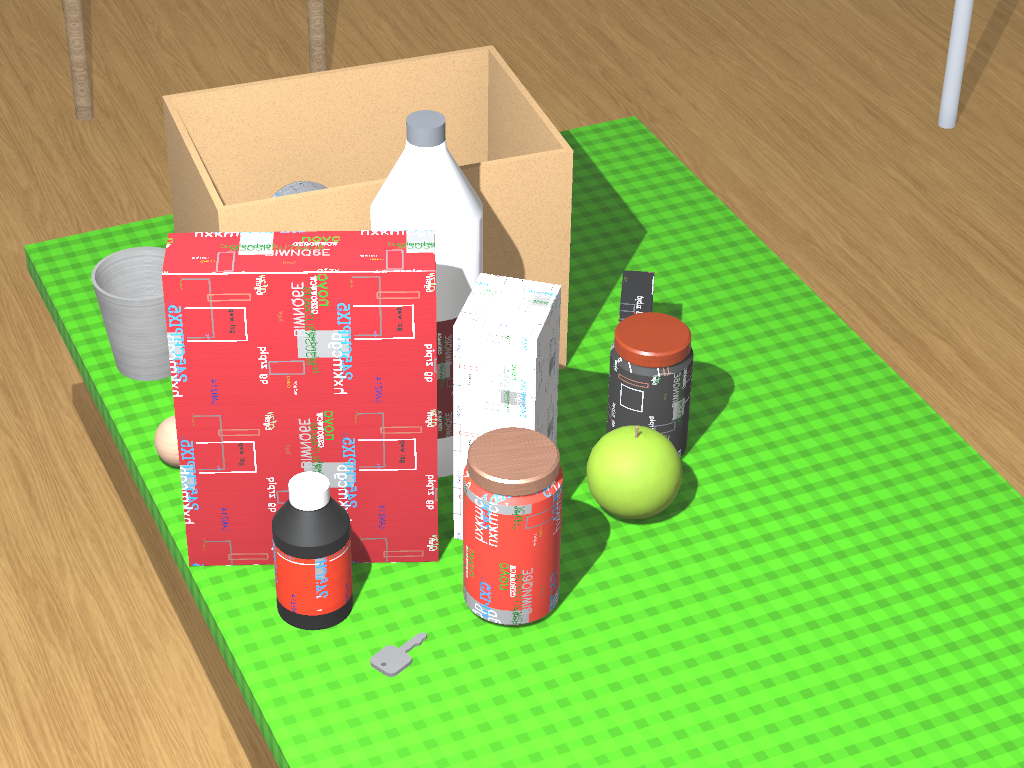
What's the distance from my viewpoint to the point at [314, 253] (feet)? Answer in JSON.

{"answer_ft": 5.2}

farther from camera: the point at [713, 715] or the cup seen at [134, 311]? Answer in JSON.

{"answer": "cup seen at [134, 311]"}

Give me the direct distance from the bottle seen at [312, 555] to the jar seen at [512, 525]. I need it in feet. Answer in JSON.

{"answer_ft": 0.5}

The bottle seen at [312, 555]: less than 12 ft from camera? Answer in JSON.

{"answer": true}

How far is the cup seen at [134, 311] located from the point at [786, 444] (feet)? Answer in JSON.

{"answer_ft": 1.8}

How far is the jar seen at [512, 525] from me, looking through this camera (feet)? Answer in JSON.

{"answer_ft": 5.3}

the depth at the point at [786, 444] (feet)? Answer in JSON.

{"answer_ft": 6.1}

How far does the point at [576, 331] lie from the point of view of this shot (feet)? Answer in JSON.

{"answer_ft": 6.6}

